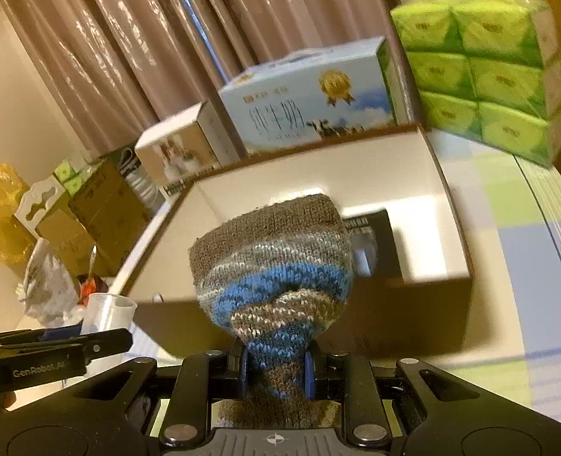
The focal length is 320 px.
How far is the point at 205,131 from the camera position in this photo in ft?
1.727

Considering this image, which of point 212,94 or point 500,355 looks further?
point 212,94

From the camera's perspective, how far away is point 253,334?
96 mm

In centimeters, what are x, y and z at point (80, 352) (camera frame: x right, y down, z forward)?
(-11.9, 7.0, 15.4)

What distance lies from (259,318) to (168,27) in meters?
1.511

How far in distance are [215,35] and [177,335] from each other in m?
1.285

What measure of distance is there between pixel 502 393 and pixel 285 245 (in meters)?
0.258

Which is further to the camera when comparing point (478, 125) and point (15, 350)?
point (478, 125)

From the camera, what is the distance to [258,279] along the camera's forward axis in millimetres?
96

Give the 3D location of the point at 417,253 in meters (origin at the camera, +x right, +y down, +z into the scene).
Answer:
(0.163, 0.027, 0.359)

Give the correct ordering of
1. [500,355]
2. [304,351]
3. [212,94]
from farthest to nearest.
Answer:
[212,94] → [500,355] → [304,351]

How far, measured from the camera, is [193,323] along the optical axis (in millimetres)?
291

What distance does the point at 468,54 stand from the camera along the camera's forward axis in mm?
372

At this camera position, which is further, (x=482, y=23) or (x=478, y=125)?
(x=478, y=125)

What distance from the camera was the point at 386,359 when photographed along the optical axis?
274 mm

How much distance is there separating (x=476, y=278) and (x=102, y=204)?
1293 mm

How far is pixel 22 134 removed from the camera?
135.8 centimetres

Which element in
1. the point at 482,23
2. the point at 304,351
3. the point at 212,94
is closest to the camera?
the point at 304,351

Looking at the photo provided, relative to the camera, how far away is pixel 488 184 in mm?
396

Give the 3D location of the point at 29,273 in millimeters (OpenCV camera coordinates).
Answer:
(-917, 137, 906)

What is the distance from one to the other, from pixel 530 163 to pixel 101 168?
144.0 cm

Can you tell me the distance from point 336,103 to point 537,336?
39.5 cm

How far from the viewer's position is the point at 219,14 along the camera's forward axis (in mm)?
1125
